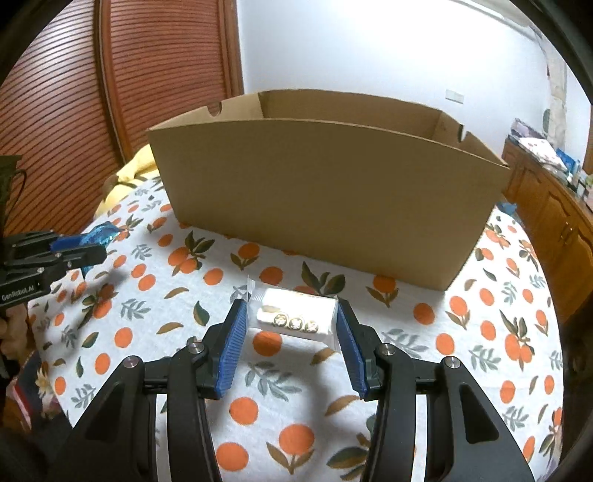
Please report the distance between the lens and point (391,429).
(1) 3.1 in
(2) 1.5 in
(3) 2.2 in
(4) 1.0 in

2

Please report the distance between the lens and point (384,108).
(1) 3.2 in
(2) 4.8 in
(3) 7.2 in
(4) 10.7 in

4

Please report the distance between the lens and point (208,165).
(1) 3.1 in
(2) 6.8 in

2

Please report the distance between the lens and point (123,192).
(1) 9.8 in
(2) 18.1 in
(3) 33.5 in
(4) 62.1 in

2

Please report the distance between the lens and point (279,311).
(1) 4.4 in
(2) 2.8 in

1

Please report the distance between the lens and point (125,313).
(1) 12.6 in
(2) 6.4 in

2

